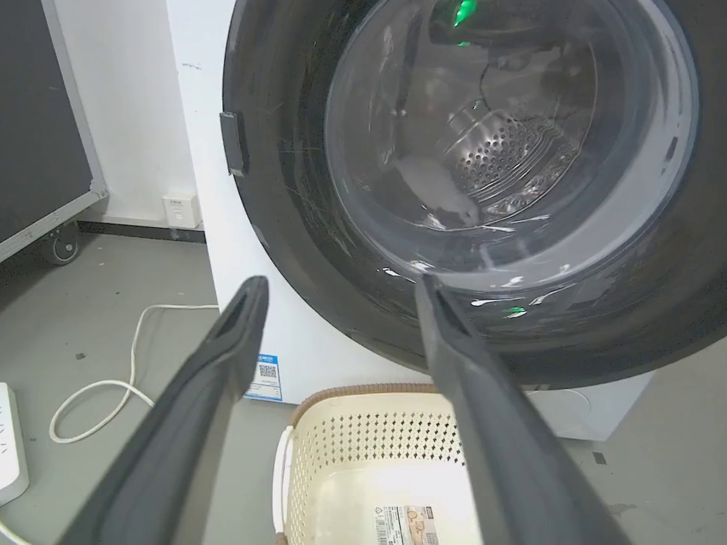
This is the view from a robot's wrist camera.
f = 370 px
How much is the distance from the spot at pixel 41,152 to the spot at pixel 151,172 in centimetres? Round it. 26 centimetres
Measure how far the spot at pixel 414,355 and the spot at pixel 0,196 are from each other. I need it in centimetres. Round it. 94 centimetres
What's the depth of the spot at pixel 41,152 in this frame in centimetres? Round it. 82 centimetres
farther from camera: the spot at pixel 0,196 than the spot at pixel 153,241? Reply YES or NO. NO
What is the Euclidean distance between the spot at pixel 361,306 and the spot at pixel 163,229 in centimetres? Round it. 94 centimetres
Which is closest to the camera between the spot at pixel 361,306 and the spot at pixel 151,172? The spot at pixel 361,306
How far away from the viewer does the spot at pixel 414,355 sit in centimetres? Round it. 46 centimetres
